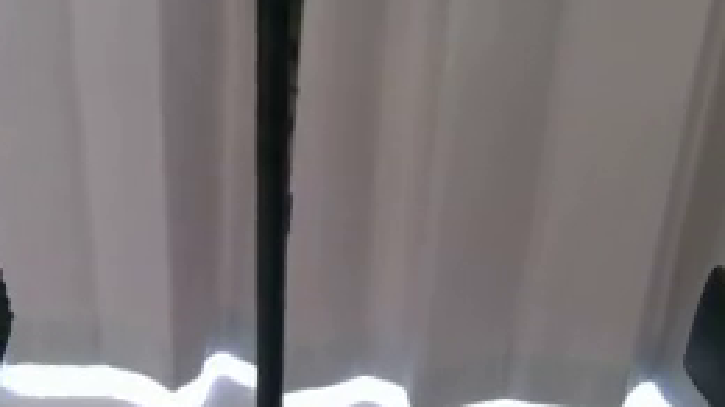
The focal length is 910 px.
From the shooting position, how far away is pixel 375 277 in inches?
49.12

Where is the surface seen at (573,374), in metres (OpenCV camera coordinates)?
(0.286, 0.237, 1.258)

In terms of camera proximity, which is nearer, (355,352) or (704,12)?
(704,12)

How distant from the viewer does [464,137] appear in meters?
1.158

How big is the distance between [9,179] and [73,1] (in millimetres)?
268

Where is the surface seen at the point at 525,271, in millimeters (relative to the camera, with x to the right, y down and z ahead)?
(211, 93, 1218)

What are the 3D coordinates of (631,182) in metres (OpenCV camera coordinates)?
(0.325, -0.021, 1.158)

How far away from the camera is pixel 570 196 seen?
3.845 ft

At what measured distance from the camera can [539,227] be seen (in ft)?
3.907

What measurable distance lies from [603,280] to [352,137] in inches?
14.67

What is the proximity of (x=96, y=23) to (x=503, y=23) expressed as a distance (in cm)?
47.4

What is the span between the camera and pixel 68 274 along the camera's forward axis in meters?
1.239

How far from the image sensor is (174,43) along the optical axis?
1.099 meters

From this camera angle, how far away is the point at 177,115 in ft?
3.721

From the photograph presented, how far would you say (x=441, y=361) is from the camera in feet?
4.116

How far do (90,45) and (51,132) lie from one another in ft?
0.452

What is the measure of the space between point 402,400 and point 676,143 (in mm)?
484

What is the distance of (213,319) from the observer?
1.299 metres

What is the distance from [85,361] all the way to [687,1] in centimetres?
90.5
